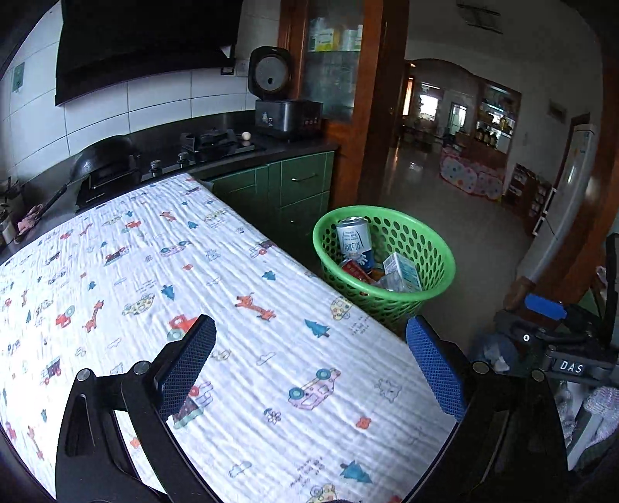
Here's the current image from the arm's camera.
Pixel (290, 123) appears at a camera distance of 94.5 cm.
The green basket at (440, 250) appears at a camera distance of 43.3 cm.
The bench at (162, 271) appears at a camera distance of 29.1 cm.
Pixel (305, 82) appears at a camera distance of 110.3 cm.
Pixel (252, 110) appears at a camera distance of 117.8 cm.
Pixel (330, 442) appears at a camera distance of 15.1 cm.
